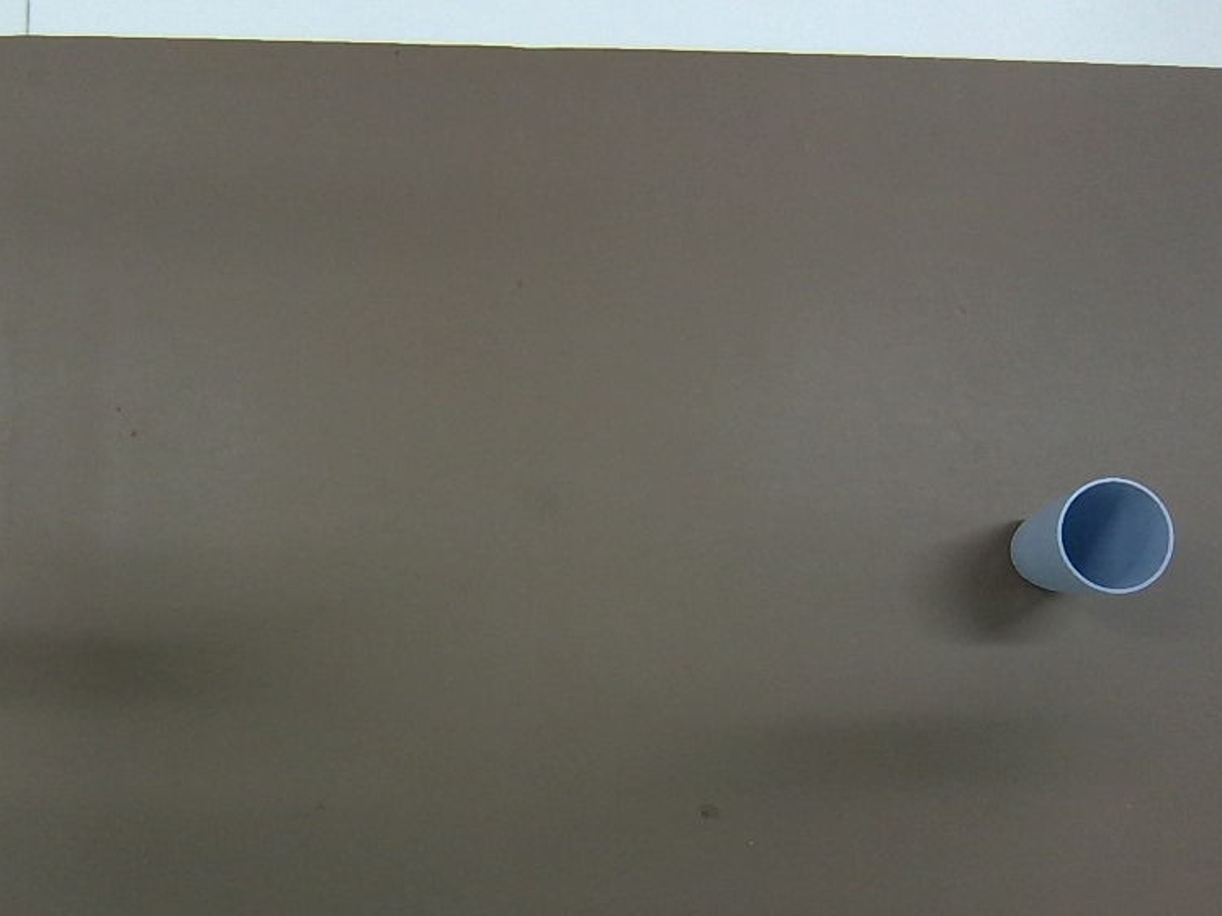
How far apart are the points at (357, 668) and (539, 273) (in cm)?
33.9
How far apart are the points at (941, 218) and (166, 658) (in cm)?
69.4
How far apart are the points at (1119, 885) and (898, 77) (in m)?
0.648
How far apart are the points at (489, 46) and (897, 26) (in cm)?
32.5
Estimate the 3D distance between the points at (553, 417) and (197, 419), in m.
0.275
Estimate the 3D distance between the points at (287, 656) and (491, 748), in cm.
17.0
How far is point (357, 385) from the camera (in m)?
0.867
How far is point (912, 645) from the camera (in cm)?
84.7
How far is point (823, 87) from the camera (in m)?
0.885
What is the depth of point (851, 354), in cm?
87.1
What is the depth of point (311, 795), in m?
0.839
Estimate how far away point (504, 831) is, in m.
0.837
